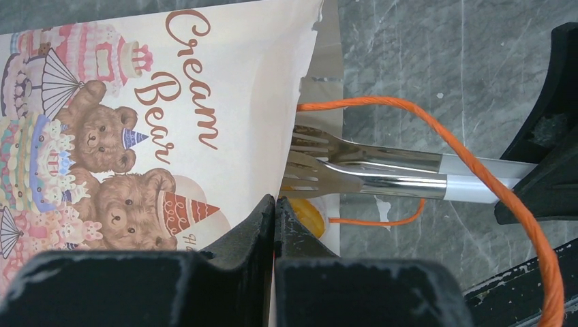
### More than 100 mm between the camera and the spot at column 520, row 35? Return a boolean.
True

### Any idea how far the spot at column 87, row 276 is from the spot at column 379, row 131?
Estimated: 334 mm.

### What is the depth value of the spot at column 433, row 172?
Estimated at 194 mm.

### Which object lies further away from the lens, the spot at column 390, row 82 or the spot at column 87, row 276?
I'd go with the spot at column 390, row 82.

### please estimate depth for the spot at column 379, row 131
It's roughly 337 mm from the lens.

